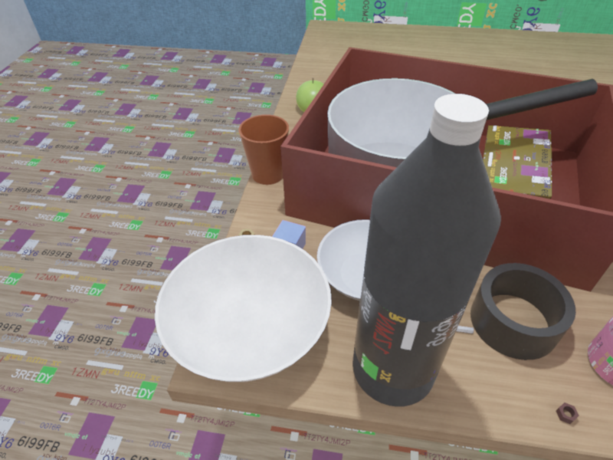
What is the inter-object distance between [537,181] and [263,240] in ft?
1.264

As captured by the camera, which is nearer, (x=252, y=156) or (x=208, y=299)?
(x=208, y=299)

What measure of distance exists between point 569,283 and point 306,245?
328mm

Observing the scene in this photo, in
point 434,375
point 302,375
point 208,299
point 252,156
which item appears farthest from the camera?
point 252,156

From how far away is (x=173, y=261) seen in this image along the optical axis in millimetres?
1738

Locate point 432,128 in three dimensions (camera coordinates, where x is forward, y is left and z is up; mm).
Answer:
(267, -75, 60)

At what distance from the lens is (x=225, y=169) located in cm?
212.7

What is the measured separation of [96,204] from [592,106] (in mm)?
1870

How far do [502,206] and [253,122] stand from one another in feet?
1.212

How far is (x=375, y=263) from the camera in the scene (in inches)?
13.04

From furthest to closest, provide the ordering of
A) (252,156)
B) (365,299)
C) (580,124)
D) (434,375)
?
(580,124) → (252,156) → (434,375) → (365,299)

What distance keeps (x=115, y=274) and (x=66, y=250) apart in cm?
26.4

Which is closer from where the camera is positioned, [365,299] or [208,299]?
[365,299]

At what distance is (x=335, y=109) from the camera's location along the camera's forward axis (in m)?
0.651

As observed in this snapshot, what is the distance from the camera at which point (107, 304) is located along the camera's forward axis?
62.99 inches

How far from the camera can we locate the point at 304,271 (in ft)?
1.717

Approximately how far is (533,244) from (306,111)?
333 millimetres

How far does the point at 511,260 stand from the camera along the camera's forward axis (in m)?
0.556

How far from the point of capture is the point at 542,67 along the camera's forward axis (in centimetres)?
95.1

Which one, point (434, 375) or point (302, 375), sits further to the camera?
point (302, 375)

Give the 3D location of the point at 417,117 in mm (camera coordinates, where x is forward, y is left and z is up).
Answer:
(712, -175, 177)

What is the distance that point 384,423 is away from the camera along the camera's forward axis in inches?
17.44

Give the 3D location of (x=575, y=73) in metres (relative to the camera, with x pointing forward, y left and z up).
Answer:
(0.928, -0.555, 0.321)
